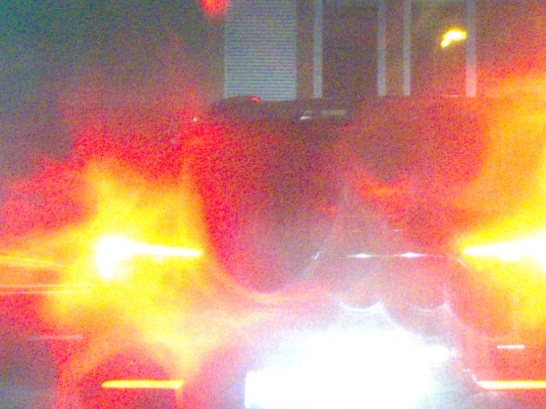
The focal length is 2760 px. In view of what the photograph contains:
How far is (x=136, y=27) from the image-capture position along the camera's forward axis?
3066cm

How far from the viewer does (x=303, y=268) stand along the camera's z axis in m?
8.32

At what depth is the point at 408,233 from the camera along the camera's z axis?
8318 mm

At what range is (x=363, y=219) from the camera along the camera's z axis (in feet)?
27.4

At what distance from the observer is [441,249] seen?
833 centimetres

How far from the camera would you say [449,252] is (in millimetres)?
8283

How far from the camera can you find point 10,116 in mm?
31208

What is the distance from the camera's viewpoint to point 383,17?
3066 cm
